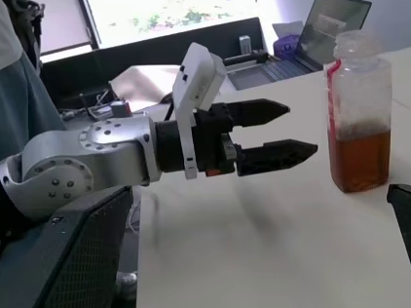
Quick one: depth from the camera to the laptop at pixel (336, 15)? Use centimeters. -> About 92.1 centimeters
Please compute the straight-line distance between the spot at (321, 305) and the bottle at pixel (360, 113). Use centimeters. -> About 17.6 centimeters
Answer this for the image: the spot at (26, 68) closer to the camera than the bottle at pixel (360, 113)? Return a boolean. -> False
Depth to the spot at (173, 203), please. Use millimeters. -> About 450 millimeters
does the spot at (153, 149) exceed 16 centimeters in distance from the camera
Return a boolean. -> True
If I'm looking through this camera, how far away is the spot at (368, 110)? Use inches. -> About 13.8 inches
